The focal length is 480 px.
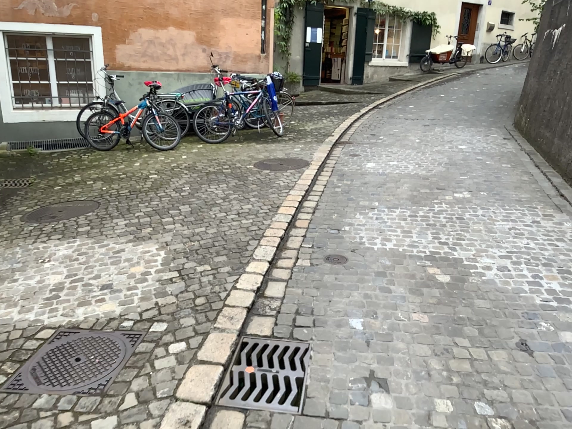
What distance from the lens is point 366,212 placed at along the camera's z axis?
4324 millimetres

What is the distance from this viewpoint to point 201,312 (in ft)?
8.87

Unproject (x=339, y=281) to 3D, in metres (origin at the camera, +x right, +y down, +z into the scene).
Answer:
(0.38, 0.44, 3.12)

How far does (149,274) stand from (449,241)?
88.7 inches

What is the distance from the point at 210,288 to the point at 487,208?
9.24 ft

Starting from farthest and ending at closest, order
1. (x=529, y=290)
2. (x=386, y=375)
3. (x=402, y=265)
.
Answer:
(x=402, y=265) → (x=529, y=290) → (x=386, y=375)

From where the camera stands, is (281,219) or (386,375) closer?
(386,375)

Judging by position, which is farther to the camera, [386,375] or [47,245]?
[47,245]

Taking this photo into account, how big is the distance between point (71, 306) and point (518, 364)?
8.10 ft

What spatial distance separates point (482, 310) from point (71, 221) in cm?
344

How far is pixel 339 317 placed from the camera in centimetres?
273

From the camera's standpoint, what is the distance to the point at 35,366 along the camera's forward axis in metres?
2.32

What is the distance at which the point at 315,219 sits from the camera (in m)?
4.18

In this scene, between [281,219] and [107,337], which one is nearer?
[107,337]

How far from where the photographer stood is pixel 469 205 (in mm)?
4484

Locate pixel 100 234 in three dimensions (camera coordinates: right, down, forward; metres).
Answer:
(-1.49, 0.16, 3.94)

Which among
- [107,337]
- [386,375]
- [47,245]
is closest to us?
[386,375]

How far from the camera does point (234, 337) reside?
2.52 m

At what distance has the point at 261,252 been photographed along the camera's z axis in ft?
11.4

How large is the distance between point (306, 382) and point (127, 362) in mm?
869

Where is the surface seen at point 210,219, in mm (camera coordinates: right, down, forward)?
(-620, 37, 4172)

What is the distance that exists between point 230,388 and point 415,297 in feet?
4.35

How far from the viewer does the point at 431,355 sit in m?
2.40
